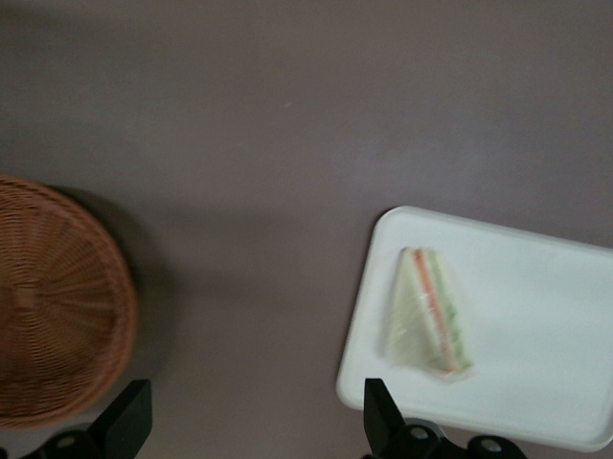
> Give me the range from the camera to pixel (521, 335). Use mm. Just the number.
477
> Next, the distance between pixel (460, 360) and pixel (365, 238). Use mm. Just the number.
204
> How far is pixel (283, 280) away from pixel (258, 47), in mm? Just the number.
278
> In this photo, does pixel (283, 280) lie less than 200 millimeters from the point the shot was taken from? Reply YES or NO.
NO.
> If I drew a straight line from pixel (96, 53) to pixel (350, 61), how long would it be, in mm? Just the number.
293
